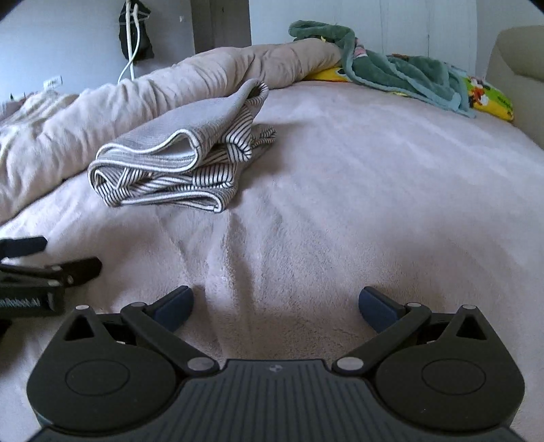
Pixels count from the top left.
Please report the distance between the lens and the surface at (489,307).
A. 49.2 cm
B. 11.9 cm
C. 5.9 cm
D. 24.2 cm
B.
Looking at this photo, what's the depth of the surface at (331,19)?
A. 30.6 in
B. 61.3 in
B.
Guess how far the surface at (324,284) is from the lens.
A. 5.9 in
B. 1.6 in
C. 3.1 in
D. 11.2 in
A.
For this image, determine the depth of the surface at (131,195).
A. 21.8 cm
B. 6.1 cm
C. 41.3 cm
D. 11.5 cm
A.
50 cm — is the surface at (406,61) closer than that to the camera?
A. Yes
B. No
B.
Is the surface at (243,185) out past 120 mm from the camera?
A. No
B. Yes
B.
